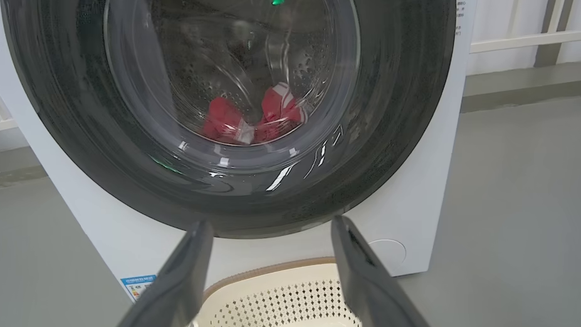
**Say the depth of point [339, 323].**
538 mm

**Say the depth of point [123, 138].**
387 mm

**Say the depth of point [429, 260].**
582 mm

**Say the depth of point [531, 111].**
1131 mm

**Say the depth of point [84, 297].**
651 mm

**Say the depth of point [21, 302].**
655 mm

